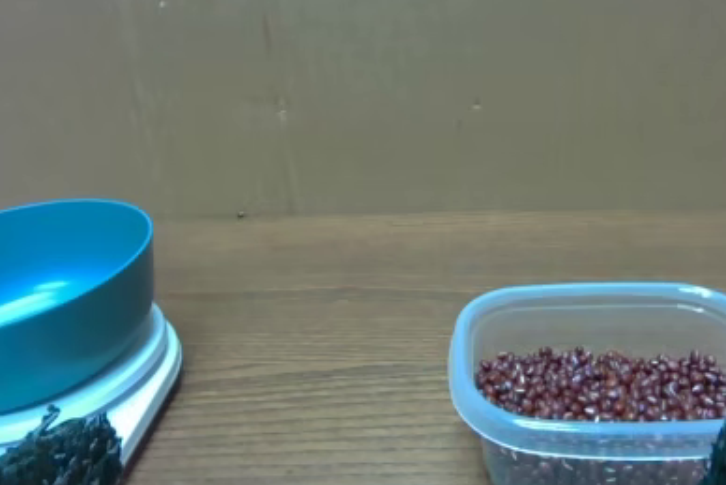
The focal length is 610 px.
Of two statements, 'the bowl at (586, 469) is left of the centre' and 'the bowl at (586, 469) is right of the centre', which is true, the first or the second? the second
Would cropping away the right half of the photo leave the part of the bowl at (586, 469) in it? no
